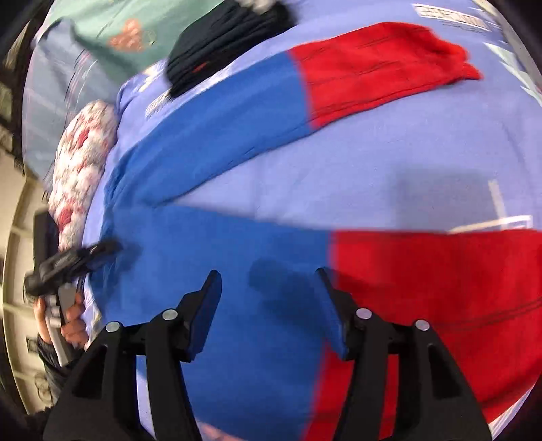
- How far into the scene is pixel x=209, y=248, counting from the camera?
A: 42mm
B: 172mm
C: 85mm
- B: 172mm
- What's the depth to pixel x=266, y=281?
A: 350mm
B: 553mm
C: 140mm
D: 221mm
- C: 140mm
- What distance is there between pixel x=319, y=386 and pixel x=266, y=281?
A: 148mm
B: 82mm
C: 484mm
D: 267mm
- B: 82mm
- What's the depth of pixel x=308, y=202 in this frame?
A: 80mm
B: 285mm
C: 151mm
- C: 151mm
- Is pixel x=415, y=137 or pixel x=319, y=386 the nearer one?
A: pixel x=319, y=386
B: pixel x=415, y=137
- A: pixel x=319, y=386
